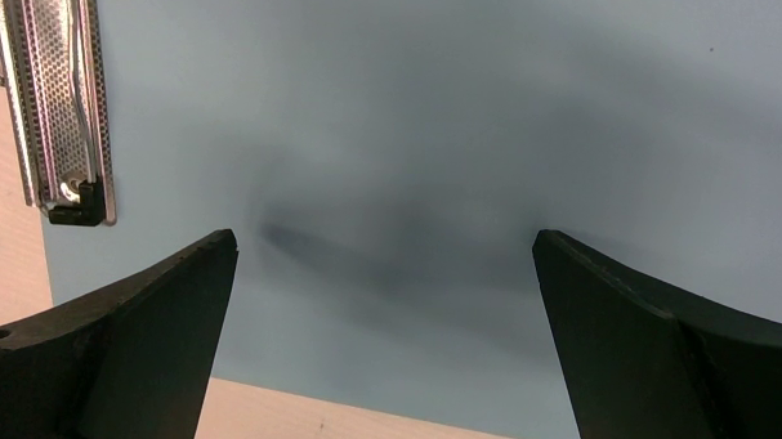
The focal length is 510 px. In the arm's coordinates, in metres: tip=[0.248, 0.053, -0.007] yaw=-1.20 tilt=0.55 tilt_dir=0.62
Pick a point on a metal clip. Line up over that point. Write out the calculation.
Metal clip: at (49, 61)
Where the gripper would land: (388, 232)
Offset right in the picture: about -0.101 m
Offset up in the picture: about 0.053 m
Picture right, in the arm's axes = (cos(yaw), sin(yaw)) = (cos(-1.20), sin(-1.20)) = (0.362, -0.932)
Picture up, in the arm's axes = (-sin(yaw), cos(yaw)) = (0.932, 0.362)
Move = offset right * picture right + offset up * picture up = -0.101 * (0.362, -0.932) + 0.053 * (0.932, 0.362) = (0.013, 0.113) m
New position = tip + move = (0.248, 0.053) + (0.013, 0.113) = (0.261, 0.166) m
Distance to move = sqrt(0.013^2 + 0.113^2) = 0.114 m
Lined up before moving (within 0.02 m)? 0.114 >= 0.02, so no
